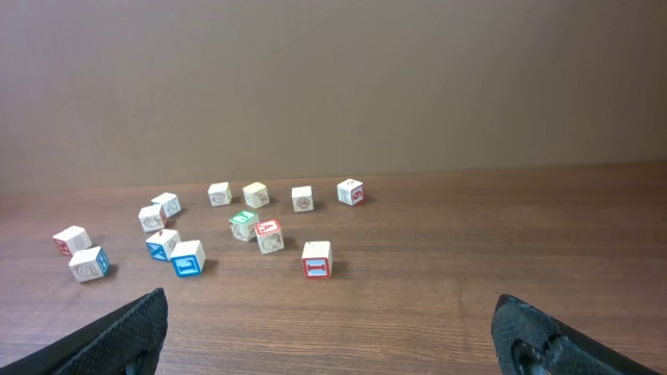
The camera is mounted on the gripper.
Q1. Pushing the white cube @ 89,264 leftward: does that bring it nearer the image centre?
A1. No.

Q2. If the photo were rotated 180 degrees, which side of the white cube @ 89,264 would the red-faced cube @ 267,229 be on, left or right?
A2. Left.

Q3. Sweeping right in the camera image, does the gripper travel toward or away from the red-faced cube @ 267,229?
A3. Away from.

